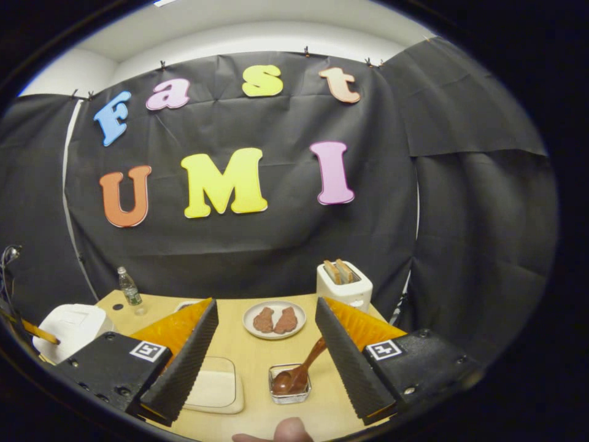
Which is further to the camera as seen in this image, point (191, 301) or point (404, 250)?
point (404, 250)

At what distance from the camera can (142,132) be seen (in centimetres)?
63.5

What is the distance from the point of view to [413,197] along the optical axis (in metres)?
0.906

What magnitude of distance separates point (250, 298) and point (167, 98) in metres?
1.213

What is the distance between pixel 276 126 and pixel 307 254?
2.183ft

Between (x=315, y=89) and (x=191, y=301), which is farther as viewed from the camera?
(x=315, y=89)

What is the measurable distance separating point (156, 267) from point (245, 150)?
29.21 inches

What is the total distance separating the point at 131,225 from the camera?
0.685 metres

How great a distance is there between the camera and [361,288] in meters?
0.479

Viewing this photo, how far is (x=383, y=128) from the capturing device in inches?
33.78

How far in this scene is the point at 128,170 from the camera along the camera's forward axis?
0.648m

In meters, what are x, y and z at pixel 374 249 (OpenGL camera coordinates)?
(0.395, -0.153, -0.896)

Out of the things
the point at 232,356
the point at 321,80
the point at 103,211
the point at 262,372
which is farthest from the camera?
the point at 321,80

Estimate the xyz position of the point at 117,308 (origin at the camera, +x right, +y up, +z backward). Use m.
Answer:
(-0.738, -0.434, -0.498)

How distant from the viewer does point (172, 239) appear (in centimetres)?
74.6

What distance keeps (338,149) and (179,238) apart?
84.6 cm

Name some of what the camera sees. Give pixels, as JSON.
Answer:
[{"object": "chopstick holder", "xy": [289, 387]}]

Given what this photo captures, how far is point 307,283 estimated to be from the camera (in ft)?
2.836
